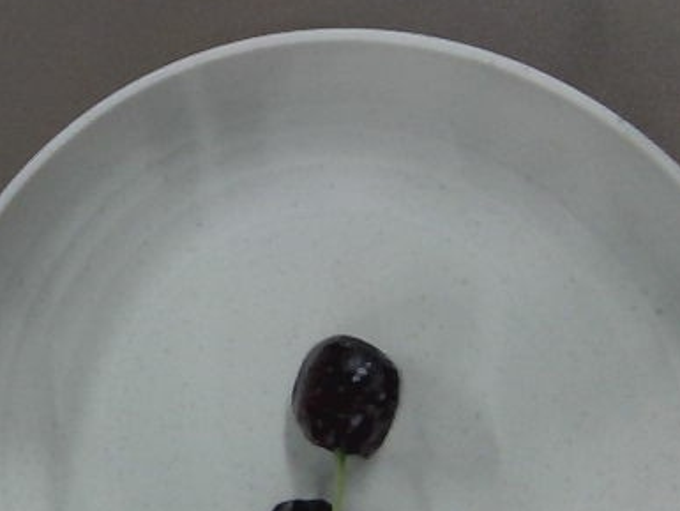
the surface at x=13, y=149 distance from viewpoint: 21 cm
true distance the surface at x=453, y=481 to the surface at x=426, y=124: 8 cm
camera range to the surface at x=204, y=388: 20 cm
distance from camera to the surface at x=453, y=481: 20 cm
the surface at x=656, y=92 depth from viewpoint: 20 cm
